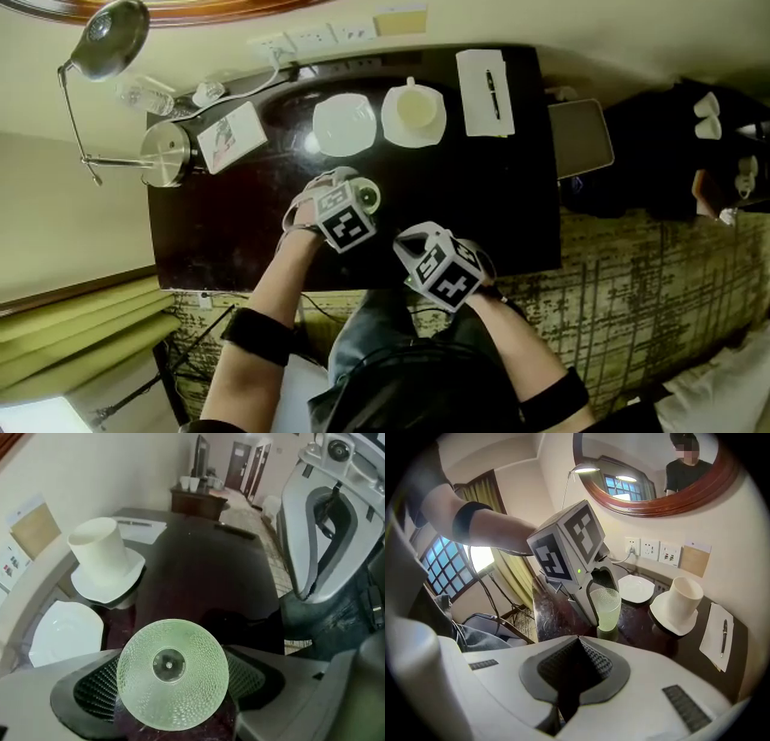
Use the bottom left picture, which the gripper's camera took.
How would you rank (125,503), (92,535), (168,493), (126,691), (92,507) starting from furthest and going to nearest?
(168,493) > (125,503) > (92,507) > (92,535) > (126,691)

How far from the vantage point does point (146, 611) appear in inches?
7.32

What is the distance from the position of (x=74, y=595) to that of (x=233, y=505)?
12.340 feet

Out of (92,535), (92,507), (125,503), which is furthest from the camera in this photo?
(125,503)

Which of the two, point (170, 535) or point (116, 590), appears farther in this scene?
point (170, 535)

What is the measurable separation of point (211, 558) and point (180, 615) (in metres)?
0.168

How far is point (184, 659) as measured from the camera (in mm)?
102

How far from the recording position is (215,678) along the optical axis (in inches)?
3.65

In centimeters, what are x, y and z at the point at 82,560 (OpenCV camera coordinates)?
(-15.8, -4.1, 12.9)

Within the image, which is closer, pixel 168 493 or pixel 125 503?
pixel 125 503

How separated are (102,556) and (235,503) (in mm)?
4044

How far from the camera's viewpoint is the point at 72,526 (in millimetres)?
215

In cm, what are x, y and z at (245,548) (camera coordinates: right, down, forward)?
(16.2, -11.6, 35.2)

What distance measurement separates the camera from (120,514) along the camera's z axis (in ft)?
1.167

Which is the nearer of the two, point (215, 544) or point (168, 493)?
point (215, 544)

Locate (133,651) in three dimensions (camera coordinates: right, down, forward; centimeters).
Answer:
(-4.8, 5.5, 8.6)

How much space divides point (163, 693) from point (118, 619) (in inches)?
5.18

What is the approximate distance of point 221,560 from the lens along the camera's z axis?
29.4 cm

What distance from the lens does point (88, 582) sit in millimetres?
178

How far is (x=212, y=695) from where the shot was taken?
8.5 cm

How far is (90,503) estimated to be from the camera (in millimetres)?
248

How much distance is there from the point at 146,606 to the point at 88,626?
0.330 ft

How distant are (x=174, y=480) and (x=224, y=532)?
98.2cm
